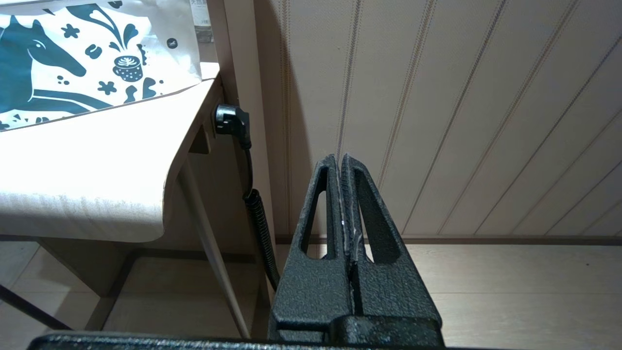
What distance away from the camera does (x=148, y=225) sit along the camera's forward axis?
0.897ft

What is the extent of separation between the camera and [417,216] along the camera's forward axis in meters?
1.044

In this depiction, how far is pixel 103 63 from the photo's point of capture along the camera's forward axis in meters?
0.337

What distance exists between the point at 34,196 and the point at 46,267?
1.043 metres

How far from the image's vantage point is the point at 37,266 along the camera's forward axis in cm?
103.5

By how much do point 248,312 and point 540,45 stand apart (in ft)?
3.253

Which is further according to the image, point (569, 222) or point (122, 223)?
point (569, 222)

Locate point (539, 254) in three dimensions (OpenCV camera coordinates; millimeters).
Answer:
(806, 291, 1095)

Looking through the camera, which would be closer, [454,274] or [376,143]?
[376,143]

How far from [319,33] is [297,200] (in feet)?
1.736

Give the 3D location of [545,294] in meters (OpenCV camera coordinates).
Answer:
(0.756, 0.392, 0.996)

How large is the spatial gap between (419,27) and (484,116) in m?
0.292

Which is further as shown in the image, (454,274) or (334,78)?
(454,274)

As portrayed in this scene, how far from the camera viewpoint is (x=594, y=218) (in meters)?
1.048

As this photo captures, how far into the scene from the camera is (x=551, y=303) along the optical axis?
3.203ft

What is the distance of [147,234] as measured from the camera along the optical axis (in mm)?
282

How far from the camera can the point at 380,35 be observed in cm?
59.0

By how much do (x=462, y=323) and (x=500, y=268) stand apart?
261mm

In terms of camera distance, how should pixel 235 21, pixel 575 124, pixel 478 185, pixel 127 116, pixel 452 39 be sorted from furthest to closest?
1. pixel 478 185
2. pixel 575 124
3. pixel 452 39
4. pixel 235 21
5. pixel 127 116

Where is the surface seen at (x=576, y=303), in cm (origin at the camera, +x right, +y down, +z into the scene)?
(83.7, 41.2, 97.6)

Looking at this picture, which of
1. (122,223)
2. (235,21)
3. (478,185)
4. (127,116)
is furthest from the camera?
(478,185)

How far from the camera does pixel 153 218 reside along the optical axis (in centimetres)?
26.9

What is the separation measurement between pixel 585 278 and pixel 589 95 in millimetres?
695
